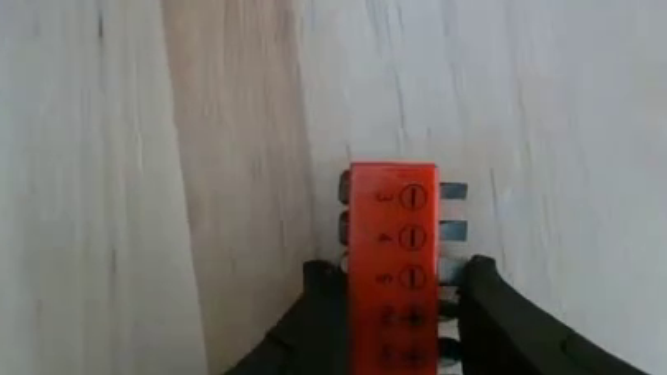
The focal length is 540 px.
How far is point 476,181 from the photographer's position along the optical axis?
11.2 centimetres

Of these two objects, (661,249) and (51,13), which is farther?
(51,13)

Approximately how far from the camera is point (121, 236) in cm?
12.3

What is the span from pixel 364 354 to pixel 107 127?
0.08m

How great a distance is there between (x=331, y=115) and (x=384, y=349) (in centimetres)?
5.0

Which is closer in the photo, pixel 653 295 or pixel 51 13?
pixel 653 295

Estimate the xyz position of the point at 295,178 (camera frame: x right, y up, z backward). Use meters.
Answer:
(-0.008, 0.002, -0.117)

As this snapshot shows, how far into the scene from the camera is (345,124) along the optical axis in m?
0.12

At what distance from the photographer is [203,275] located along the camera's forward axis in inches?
4.73

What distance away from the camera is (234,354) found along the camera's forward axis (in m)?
0.12

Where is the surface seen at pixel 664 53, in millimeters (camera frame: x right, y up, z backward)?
(68, 28, -107)

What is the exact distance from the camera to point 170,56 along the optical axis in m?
0.12

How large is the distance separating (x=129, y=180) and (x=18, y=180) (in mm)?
27

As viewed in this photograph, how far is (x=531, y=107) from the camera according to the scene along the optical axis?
0.11m

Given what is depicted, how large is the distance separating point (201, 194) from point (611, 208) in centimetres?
8.8

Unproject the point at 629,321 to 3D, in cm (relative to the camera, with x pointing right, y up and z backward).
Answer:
(6.1, -2.8, -10.7)

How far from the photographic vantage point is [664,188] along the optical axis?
0.11 m

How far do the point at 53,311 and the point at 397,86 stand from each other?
0.309ft

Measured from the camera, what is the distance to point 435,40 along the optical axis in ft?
0.37

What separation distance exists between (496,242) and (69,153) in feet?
0.32
